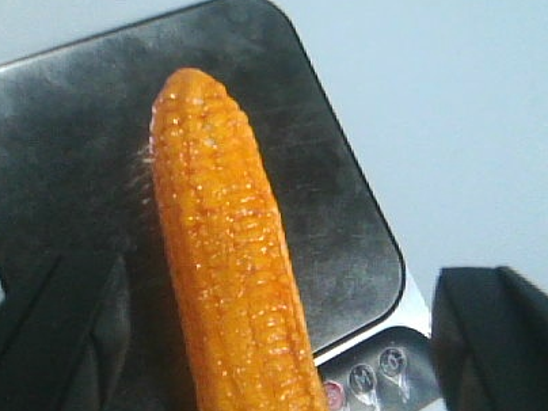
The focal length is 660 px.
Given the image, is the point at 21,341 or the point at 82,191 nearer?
the point at 21,341

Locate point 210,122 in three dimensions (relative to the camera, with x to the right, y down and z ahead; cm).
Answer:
(-2.0, -2.7, 21.3)

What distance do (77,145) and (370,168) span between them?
0.134 meters

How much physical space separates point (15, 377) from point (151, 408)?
0.508 ft

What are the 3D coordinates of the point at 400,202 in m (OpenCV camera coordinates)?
(0.059, -0.001, 0.308)

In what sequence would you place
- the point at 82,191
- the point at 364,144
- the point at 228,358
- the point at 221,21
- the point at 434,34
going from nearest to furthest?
the point at 228,358, the point at 82,191, the point at 221,21, the point at 364,144, the point at 434,34

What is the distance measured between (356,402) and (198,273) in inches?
3.71

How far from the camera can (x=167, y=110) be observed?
0.705 feet

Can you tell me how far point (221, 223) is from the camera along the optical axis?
0.207 m

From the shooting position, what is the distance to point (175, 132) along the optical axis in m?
0.212

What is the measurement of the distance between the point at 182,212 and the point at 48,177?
0.057 m

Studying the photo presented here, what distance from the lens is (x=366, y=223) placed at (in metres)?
0.260

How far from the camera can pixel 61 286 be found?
10.2 centimetres

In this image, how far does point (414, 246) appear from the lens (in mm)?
305

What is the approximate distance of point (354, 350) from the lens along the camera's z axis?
26.4cm

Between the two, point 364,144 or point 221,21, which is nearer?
point 221,21

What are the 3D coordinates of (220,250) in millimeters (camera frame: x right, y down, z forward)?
(-16, 14, 206)

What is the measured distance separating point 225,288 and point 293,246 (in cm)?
5.3

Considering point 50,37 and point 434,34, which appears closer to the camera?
point 50,37

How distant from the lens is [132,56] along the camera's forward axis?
0.248m

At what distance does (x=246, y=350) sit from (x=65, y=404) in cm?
12.3

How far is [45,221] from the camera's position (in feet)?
0.759

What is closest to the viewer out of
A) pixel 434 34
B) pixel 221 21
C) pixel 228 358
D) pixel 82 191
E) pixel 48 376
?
pixel 48 376
